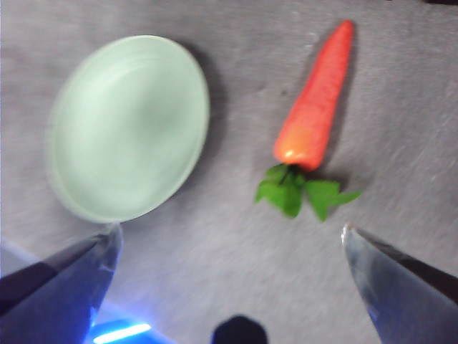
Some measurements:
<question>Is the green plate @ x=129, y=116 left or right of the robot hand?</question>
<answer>The green plate @ x=129, y=116? left.</answer>
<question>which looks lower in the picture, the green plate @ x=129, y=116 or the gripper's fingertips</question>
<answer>In the picture, the gripper's fingertips appear lower than the green plate @ x=129, y=116.</answer>
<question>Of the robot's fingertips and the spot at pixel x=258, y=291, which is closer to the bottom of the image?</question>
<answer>The spot at pixel x=258, y=291 is nearer the bottom of the image than the robot's fingertips.</answer>
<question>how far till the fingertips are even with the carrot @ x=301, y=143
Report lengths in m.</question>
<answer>The carrot @ x=301, y=143 is 0.134 m ahead.</answer>
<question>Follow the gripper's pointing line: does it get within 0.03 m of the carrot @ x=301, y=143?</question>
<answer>nope</answer>
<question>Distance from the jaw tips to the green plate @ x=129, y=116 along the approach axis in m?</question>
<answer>Estimated 0.257 m.</answer>
